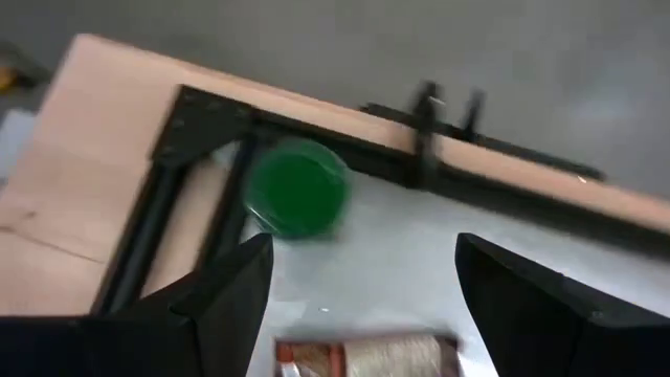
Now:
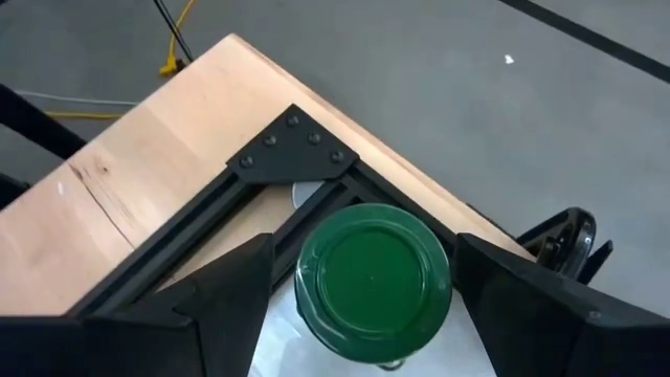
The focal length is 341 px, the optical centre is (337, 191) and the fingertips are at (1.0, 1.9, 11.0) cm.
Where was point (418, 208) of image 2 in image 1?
[321, 129]
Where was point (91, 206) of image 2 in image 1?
[41, 250]
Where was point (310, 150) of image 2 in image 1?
[213, 118]
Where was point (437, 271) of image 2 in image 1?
[338, 173]
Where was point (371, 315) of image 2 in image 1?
[310, 210]
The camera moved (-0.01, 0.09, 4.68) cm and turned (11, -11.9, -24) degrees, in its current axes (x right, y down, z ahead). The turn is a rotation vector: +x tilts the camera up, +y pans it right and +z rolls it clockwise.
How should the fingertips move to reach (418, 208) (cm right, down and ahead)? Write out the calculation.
Same point in image 1: (321, 129)
Lens distortion: small
Without the rotation = (321, 129) rotated by (-11, 11.9, 24) degrees = (403, 207)
Parallax in x = 403 - 418 = -15 px
Pixels from centre = 403 - 337 = 66 px
Depth = (focal length * move right - pixels from centre * move ahead) / parallax = (341 * (-0.01) - 66 * 4.68) / (-15) = (-3.41 - 308.88) / (-15) = -312.29 / (-15) = 20.8 cm
Right of the camera = (x - centre x) * depth / focal length = (418 - 337) * 20.8 / 341 = 4.9 cm
Down from the camera = (y - centre y) * depth / focal length = (208 - 191) * 20.8 / 341 = 1.0 cm
Offset = (right, down, depth) - fingertips = (4.9, 1.0, 20.8) - (1.0, 1.9, 11.0) = (3.9, -0.9, 9.8) cm
Between the fingers? no
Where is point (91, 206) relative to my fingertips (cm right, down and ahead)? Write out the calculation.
Same point in image 1: (41, 250)
Lens distortion: small
Without the rotation = (41, 250) rotated by (-11, 11.9, 24) degrees = (132, 206)
Parallax in x = 132 - 91 = 41 px
Pixels from centre = 132 - 337 = -205 px
Depth = (focal length * move right - pixels from centre * move ahead) / parallax = (341 * (-0.01) - (-205) * 4.68) / 41 = (-3.41 - (-959.4)) / 41 = 955.99 / 41 = 23.3 cm
Right of the camera: about -17.1 cm
Down from the camera: about 1.0 cm
Offset = (right, down, depth) - fingertips = (-17.1, 1.0, 23.3) - (1.0, 1.9, 11.0) = (-18.1, -0.9, 12.3) cm
Between the fingers? no
